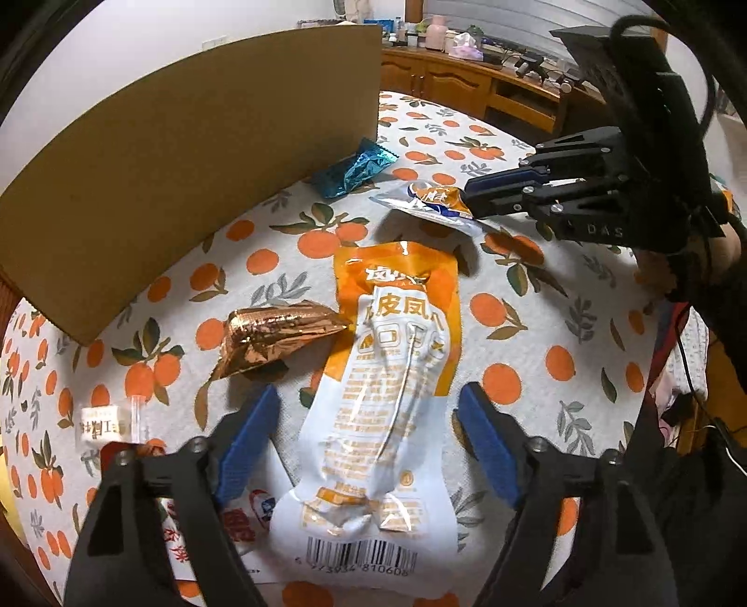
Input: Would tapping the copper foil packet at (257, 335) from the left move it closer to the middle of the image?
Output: yes
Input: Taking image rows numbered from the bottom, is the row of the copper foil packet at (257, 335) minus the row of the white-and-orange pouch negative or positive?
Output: positive
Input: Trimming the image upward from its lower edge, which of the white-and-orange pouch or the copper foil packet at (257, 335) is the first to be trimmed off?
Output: the white-and-orange pouch
